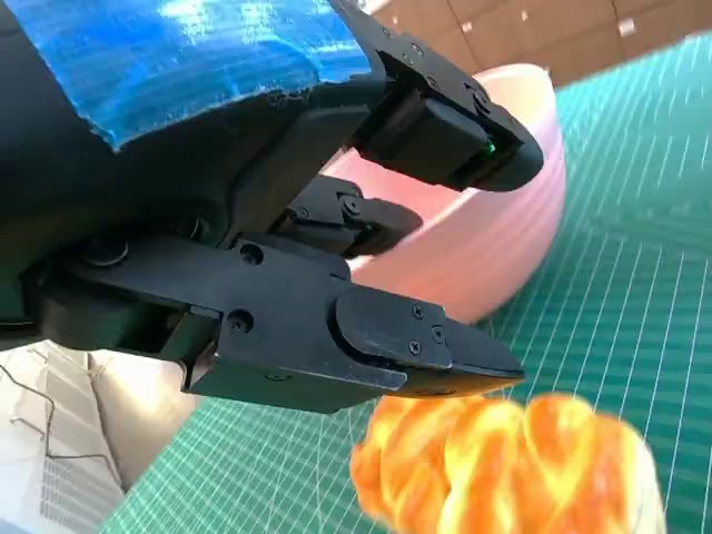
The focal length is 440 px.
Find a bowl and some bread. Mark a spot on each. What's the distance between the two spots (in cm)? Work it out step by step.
Bowl: at (501, 234), depth ≈ 18.2 cm
Bread: at (501, 468), depth ≈ 13.8 cm
Difference across the image ≈ 8.0 cm
Depth difference = 18.2 − 13.8 = 4.4 cm
Distance = √(difference across the image² + depth difference²) = √(8.0² + 4.4²) = 9.1 cm
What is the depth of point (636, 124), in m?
0.32
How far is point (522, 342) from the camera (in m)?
0.23
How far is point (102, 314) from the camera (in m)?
0.06
